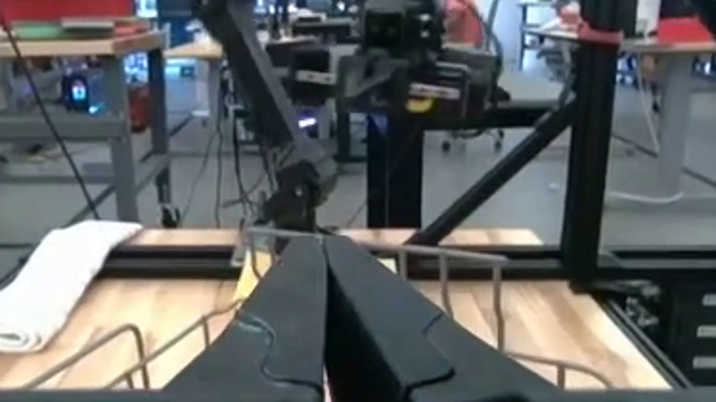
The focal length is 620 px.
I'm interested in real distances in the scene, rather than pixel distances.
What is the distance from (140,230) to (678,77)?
3.750 metres

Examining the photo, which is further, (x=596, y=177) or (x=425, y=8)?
(x=596, y=177)

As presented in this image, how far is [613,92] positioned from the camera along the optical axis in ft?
2.656

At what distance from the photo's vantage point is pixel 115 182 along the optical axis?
2715mm

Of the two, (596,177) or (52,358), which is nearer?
(52,358)

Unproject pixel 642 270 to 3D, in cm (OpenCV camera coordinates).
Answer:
(37.0, 9.0, 88.2)

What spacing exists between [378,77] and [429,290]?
327 millimetres

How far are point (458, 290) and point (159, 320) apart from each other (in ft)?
1.244

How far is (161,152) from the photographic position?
132.46 inches

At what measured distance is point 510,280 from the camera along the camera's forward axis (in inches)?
33.77

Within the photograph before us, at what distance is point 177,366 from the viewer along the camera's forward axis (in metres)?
0.638

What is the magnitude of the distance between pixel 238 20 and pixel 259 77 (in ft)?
0.249

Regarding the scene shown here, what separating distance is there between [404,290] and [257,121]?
716 mm

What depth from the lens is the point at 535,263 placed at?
892 millimetres

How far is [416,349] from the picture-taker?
0.226 feet

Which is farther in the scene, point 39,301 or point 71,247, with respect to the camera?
point 71,247

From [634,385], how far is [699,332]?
33.5cm

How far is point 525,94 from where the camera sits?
1.478 metres

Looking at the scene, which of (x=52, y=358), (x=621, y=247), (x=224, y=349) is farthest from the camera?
(x=621, y=247)

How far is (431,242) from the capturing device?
0.876 m

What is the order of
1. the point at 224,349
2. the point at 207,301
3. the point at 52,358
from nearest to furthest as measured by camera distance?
the point at 224,349, the point at 52,358, the point at 207,301

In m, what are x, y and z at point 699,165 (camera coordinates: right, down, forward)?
(2.298, -0.253, 4.537)

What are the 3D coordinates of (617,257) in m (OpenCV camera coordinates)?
(0.353, 0.076, 0.916)
